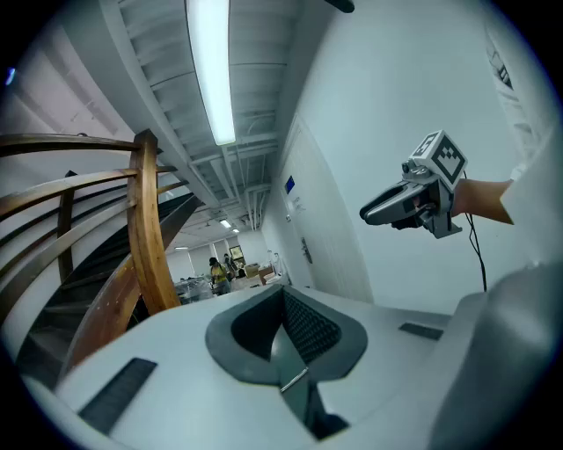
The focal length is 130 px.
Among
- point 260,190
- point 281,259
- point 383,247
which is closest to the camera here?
point 383,247

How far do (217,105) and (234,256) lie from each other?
17.263 ft

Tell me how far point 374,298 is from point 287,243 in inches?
78.15

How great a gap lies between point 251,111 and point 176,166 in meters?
1.051

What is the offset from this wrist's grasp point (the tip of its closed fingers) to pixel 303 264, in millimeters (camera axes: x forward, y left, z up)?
(1942, -357, -638)

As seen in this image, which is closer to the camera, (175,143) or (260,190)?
(175,143)

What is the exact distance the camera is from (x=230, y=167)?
1.603m

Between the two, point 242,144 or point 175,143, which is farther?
point 242,144

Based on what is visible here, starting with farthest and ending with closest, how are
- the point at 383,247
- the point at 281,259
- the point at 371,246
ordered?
the point at 281,259 > the point at 371,246 > the point at 383,247

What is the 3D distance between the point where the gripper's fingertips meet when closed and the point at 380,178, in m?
0.693

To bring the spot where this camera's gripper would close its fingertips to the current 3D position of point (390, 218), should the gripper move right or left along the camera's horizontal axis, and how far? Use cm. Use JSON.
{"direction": "right", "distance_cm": 16.4}

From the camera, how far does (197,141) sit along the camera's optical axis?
1.290m

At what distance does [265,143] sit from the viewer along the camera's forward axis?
150.6 cm

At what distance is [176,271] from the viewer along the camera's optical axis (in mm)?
4097

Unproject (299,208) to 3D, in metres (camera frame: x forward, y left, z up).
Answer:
(1.507, -0.221, 0.154)

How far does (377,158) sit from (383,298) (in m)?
0.840

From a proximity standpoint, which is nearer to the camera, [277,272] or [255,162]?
[255,162]

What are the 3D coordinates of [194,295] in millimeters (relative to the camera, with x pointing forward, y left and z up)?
(1065, 835, -723)

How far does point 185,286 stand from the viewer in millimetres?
1138

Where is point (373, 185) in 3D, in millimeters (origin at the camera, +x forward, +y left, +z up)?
(585, -478, 191)

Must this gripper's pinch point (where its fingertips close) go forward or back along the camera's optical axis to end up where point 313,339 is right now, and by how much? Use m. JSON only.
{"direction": "back", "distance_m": 0.044}

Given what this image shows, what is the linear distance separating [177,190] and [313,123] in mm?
3329

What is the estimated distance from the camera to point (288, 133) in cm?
114.6

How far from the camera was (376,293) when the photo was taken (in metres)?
0.719

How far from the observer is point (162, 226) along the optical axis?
0.940 metres

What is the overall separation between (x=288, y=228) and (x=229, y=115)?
5.742ft

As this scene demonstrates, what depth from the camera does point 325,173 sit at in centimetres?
89.4
